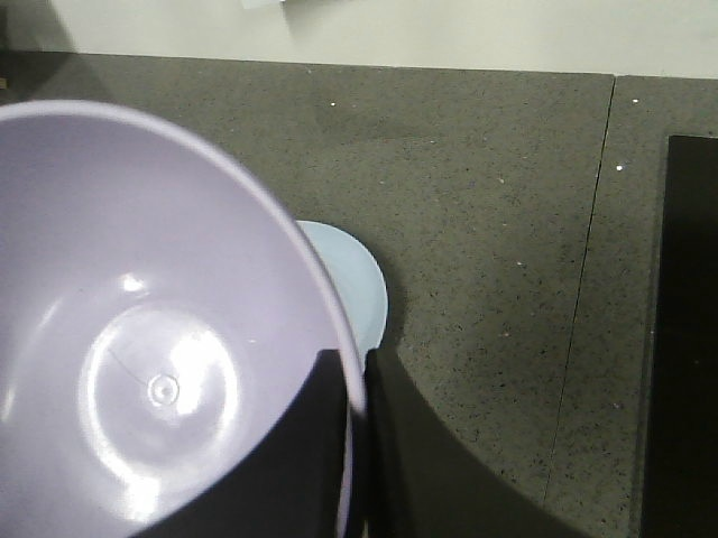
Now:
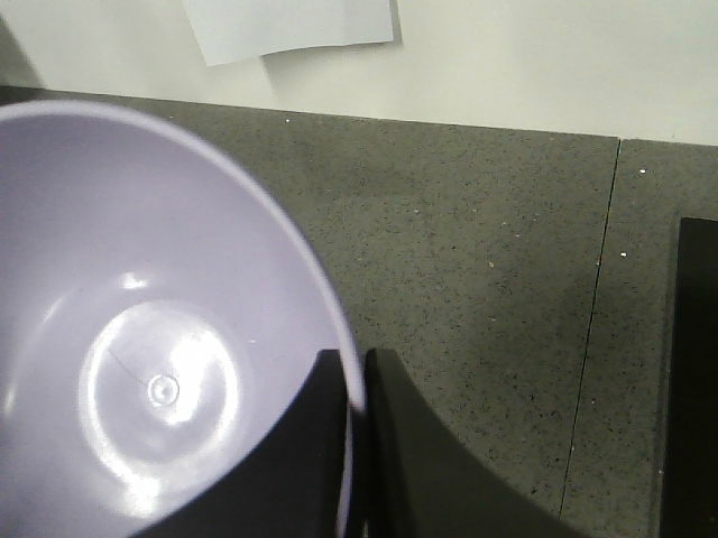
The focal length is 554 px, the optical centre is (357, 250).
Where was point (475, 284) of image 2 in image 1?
[487, 197]
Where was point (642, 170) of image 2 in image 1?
[635, 100]
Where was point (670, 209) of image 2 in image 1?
[660, 129]
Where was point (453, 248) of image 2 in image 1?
[467, 170]
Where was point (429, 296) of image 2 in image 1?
[446, 209]
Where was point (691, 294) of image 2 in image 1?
[678, 195]
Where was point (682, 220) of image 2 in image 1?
[671, 138]
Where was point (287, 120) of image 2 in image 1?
[309, 71]
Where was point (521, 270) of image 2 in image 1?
[528, 185]
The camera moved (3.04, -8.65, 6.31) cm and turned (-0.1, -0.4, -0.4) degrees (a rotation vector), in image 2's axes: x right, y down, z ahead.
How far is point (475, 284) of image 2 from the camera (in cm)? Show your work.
Match in image 1: (487, 197)
Lens distortion: small
Corrected for the turn = (487, 197) rotated by (0.1, 0.4, 0.4) degrees = (491, 197)
Disparity in y = 197 − 284 = -87 px
Pixels from centre = 197 − 250 = -53 px
Depth = (focal length × move down − pixels from centre × move ahead) / disparity = (554 × (-8.65) − (-53) × 6.31) / (-87) = (-4792.1 − (-334.43)) / (-87) = -4457.67 / (-87) = 51.2 cm
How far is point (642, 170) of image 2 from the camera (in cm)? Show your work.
Match in image 1: (635, 100)
Lens distortion: small
Corrected for the turn = (635, 100) rotated by (0.1, 0.4, 0.4) degrees = (641, 100)
Disparity in y = 100 − 170 = -70 px
Pixels from centre = 100 − 250 = -150 px
Depth = (focal length × move down − pixels from centre × move ahead) / disparity = (554 × (-8.65) − (-150) × 6.31) / (-70) = (-4792.1 − (-946.5)) / (-70) = -3845.6 / (-70) = 54.9 cm
